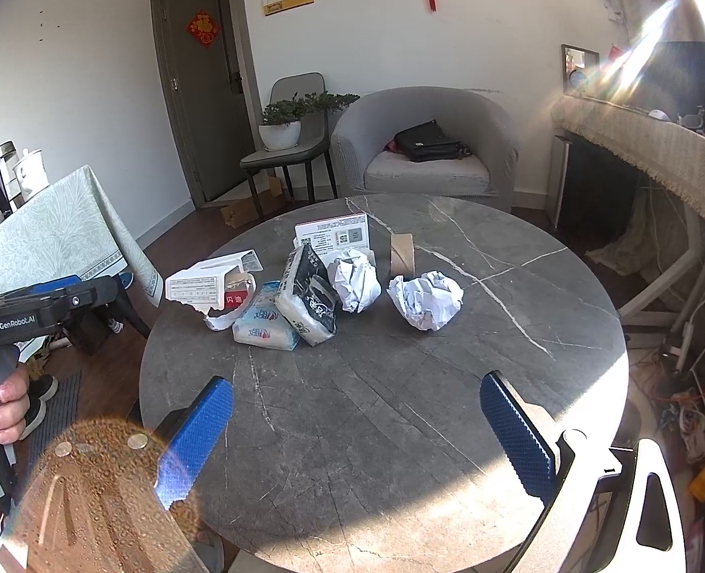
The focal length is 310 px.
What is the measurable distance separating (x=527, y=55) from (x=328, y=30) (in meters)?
1.082

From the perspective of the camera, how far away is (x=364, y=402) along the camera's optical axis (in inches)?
7.66

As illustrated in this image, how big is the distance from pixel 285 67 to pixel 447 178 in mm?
1240

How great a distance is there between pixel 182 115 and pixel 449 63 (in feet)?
6.510

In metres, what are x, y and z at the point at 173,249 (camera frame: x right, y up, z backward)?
(-1.149, 0.234, -1.712)

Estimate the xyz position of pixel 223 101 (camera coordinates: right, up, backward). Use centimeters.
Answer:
(-117.3, 168.3, -222.5)

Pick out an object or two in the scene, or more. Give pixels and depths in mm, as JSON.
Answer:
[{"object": "small brown box", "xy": [402, 252], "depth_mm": 278}, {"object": "tissue pack", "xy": [264, 325], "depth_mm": 240}, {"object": "black-and-white packet", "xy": [309, 300], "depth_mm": 228}, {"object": "card", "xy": [331, 235], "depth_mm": 313}, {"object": "torn white box", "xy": [202, 290], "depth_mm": 249}, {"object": "round grey table", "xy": [406, 399], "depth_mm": 191}]

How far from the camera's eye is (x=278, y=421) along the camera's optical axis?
0.188m

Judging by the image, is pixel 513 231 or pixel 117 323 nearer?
pixel 513 231

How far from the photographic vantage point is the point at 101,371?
0.918 metres

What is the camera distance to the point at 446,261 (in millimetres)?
311

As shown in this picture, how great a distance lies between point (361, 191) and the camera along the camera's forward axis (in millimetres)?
1147

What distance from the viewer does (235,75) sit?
2.241 m

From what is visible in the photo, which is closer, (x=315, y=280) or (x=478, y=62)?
(x=315, y=280)

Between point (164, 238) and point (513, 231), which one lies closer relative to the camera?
point (513, 231)

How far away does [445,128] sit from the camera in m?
1.294

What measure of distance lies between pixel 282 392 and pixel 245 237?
0.916ft

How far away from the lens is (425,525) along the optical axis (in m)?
0.122
